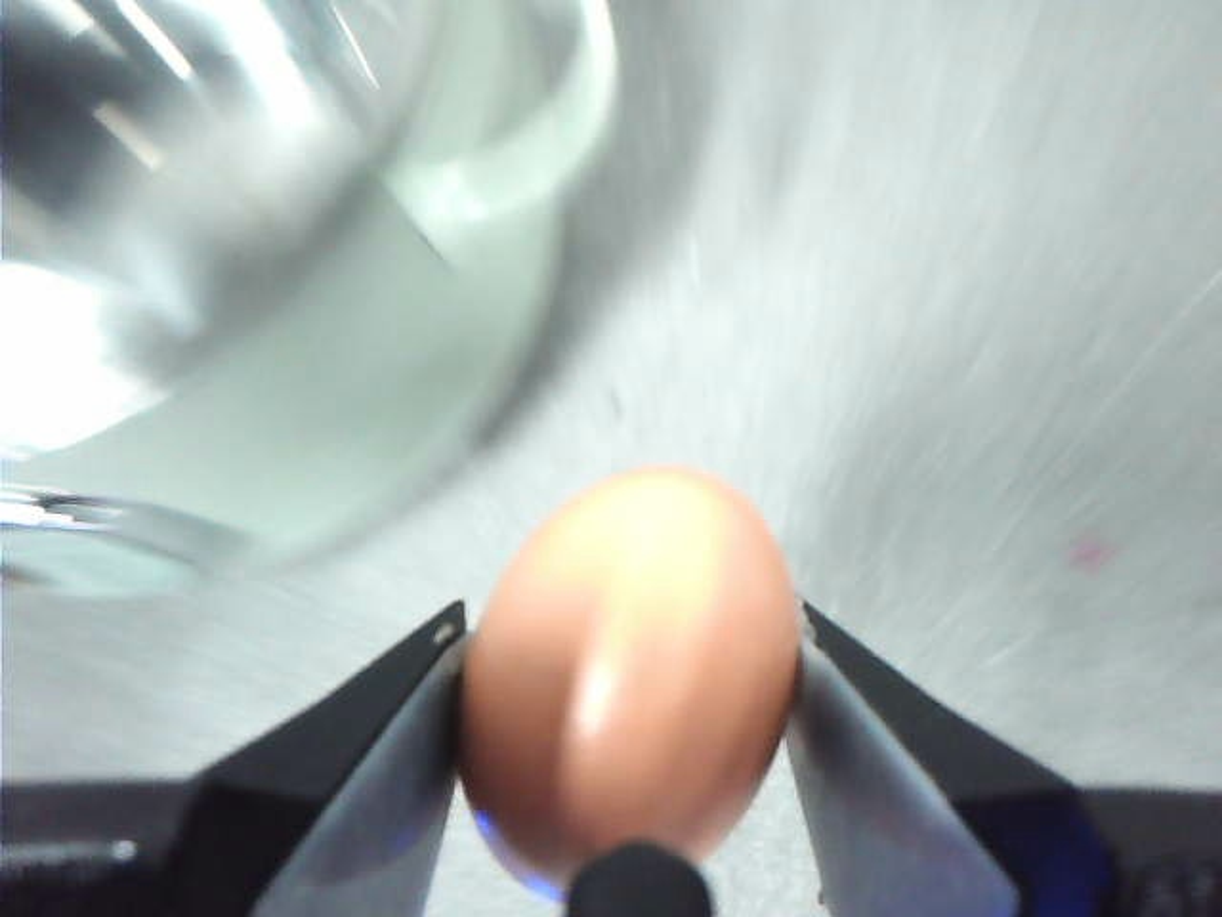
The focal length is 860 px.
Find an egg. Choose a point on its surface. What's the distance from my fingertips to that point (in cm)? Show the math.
Where the fingertips would meet: pixel (625, 621), depth ≈ 13.4 cm
Egg: pixel (631, 669), depth ≈ 11.1 cm
Forward = object depth − fingertip depth = 11.1 − 13.4 = -2.3 cm
Right of the fingertips ≈ 0.1 cm
Down from the fingertips ≈ 0.2 cm
Straight-line distance = √(forward² + right² + down²) = √((-2.3)² + 0.1² + 0.2²) = 2.3 cm
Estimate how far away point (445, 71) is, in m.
0.183
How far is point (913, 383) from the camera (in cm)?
29.2
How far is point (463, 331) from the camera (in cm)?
23.1
